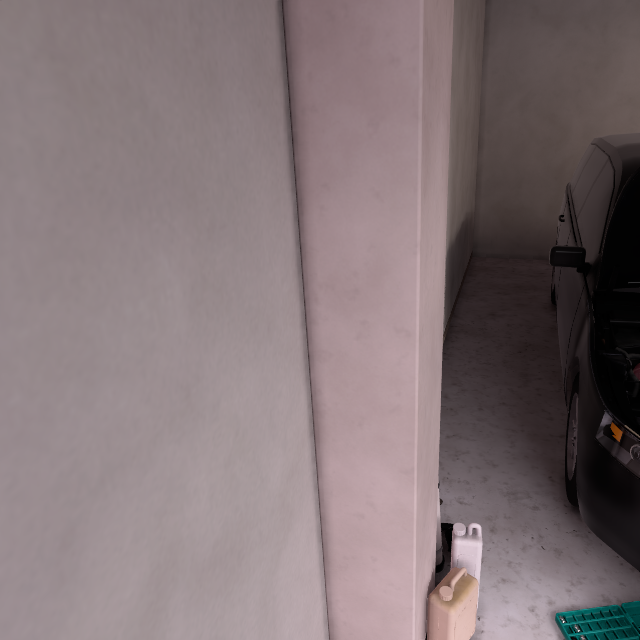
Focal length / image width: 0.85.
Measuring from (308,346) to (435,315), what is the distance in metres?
0.387

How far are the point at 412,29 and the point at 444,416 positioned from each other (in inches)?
102.96

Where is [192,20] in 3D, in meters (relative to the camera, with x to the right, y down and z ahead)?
(-0.193, -0.454, 0.829)

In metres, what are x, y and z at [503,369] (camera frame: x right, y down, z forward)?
(1.278, 0.345, 3.816)

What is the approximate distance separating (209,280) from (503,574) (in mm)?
1961

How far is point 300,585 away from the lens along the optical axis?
1.518m

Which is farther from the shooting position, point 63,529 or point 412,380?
point 412,380

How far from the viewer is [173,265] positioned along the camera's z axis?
2.739 feet

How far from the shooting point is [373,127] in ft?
3.740

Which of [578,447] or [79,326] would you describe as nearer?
[79,326]

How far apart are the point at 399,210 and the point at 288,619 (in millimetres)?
1092

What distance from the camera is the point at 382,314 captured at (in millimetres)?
1300

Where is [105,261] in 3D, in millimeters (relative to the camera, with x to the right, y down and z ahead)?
(-273, -74, 696)

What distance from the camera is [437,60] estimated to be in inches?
48.14

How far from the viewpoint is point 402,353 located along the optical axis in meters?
1.322

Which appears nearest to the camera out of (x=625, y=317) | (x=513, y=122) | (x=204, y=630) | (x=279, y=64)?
(x=204, y=630)

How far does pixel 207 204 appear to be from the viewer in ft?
2.989

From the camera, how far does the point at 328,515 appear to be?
1613 mm

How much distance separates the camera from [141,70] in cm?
73.1

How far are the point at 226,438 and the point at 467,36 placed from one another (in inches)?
161.23

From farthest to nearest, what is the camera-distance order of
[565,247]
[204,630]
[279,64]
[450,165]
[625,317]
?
[450,165] > [565,247] > [625,317] > [279,64] > [204,630]

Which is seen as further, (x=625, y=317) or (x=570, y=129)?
(x=570, y=129)

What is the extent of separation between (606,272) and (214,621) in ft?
6.943
